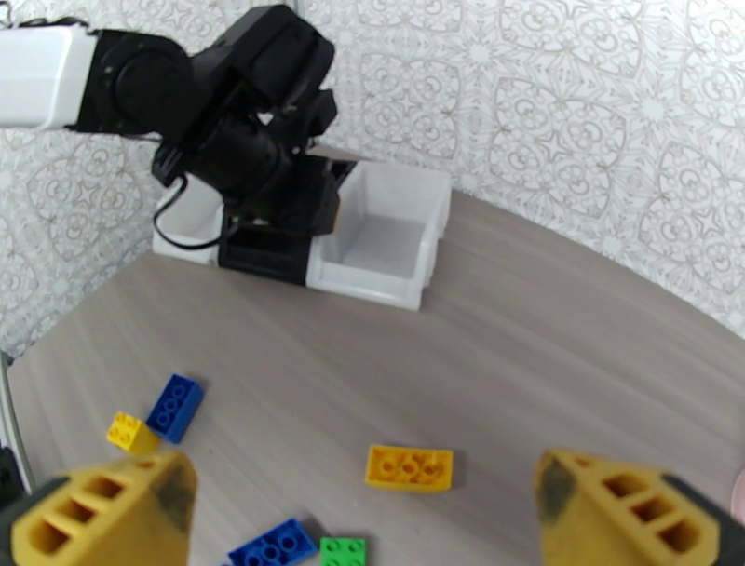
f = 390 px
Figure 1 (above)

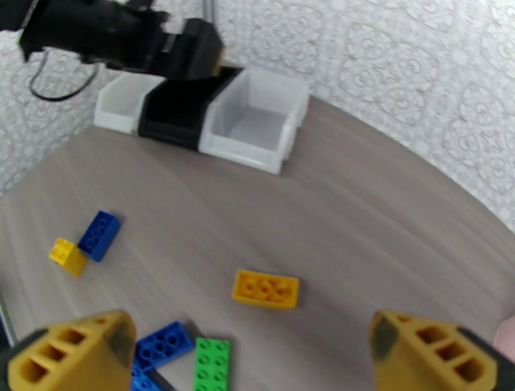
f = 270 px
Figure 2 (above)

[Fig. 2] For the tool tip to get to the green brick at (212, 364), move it 1.7 inches left, 6.1 inches down and 2.5 inches forward.
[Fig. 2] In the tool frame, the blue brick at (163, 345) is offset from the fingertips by 3.7 inches left, 5.9 inches down and 3.0 inches forward.
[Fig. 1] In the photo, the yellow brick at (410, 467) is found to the right of the gripper.
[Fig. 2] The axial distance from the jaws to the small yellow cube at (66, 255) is 5.5 inches.
